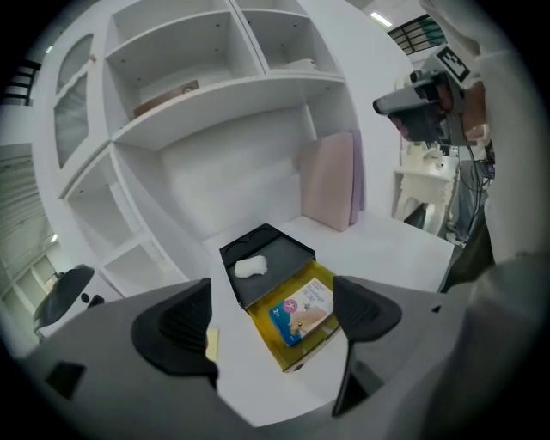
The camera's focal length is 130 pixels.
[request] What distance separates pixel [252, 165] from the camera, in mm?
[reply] Estimated at 542 millimetres.
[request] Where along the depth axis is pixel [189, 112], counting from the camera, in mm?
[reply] Somewhere near 252 millimetres.
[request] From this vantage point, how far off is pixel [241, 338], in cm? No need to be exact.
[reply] Looks like 22 centimetres.
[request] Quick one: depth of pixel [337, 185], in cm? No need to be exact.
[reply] 42 centimetres or so.
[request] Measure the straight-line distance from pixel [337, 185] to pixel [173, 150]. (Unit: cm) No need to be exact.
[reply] I get 66 centimetres.
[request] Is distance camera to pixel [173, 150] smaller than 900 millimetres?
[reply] Yes.
